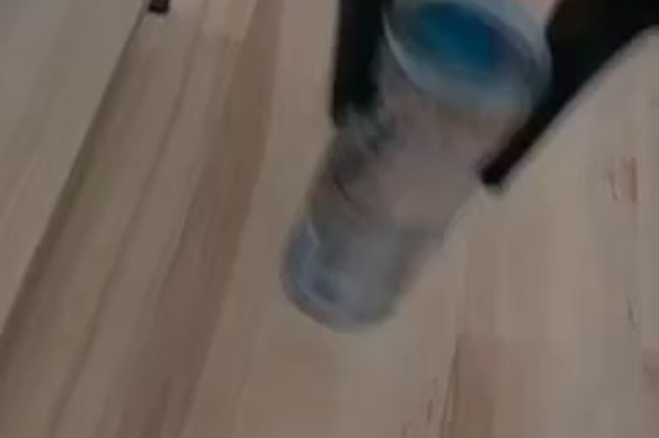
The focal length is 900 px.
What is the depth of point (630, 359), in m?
0.433
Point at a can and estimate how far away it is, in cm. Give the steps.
Location: (392, 155)
Opposite edges: (346, 127), (477, 186)
Apparent size = √((477 − 346)² + (186 − 127)²) = 144 px
Real size ≈ 4.4 cm
Depth = focal length × real size ÷ apparent size = 900 × 4.4 ÷ 144 = 27.5 cm
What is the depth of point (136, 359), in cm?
38.6
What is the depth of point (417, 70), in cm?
25.2
